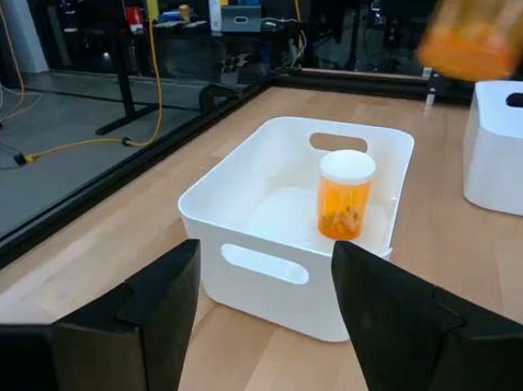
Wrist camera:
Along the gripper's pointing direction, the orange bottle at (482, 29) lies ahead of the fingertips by 74 millimeters.
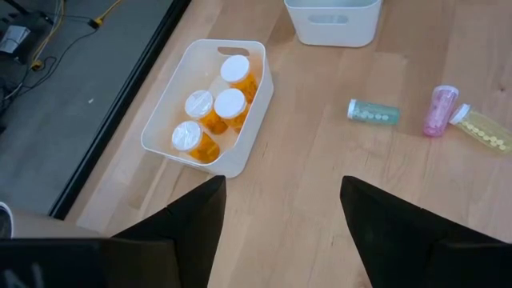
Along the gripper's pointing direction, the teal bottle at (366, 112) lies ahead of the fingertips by 254 millimeters.
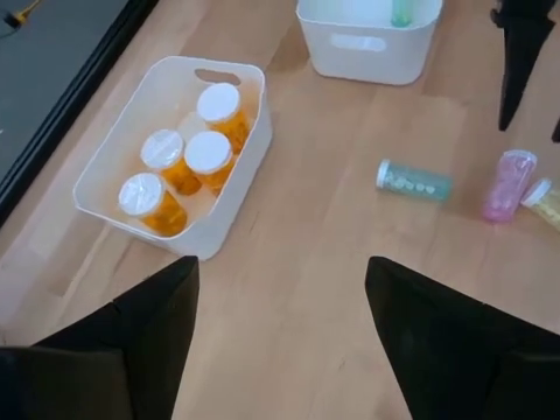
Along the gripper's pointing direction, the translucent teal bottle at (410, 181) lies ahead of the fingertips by 252 millimeters.
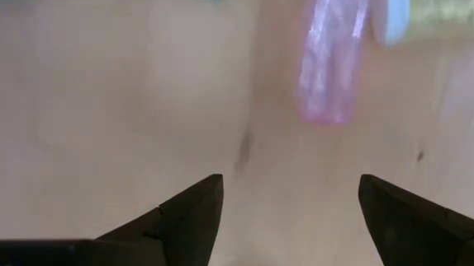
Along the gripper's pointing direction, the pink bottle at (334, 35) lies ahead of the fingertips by 36 millimeters.
